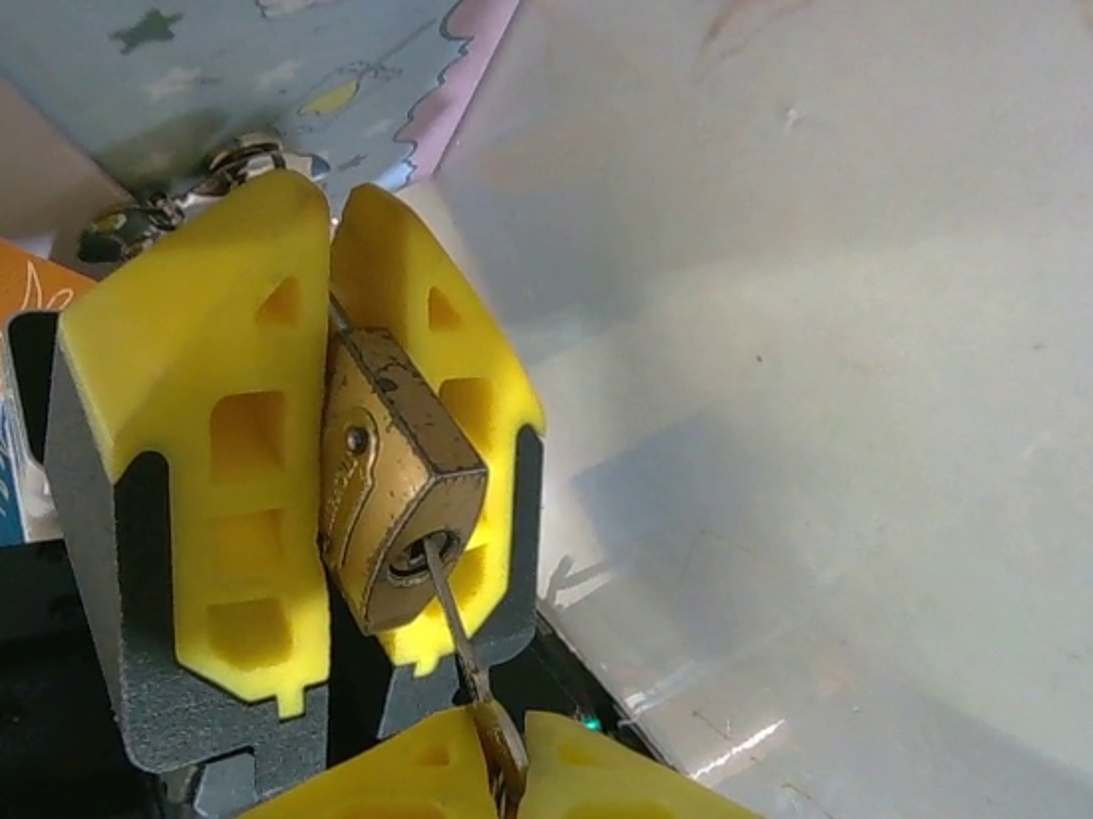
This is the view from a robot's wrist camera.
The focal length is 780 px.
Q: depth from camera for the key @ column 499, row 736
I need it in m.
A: around 0.084 m
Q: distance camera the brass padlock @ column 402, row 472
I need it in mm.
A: around 83 mm
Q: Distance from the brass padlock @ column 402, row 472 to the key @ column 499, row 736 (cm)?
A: around 3.0 cm
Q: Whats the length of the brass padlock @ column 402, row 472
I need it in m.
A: around 0.033 m
